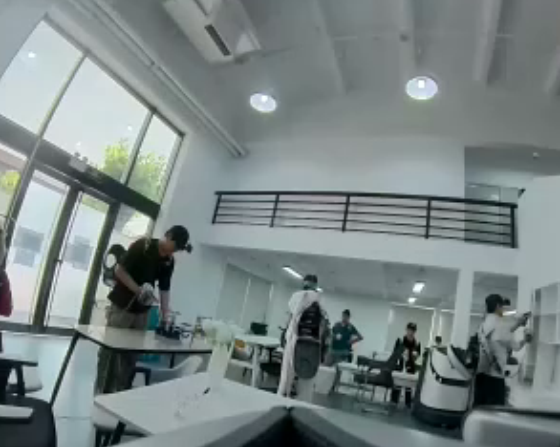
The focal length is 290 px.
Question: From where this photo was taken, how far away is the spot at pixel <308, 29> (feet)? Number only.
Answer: 15.6

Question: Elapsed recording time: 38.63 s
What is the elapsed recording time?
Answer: 38.63 s

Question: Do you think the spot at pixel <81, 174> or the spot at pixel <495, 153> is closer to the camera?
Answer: spot at pixel <81, 174>

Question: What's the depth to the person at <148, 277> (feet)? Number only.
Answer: 7.4

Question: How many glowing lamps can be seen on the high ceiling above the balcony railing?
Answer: Two

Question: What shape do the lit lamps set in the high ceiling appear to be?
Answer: They appear round, looking like ovals from this angle.

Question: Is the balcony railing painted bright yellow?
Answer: No, it's black.

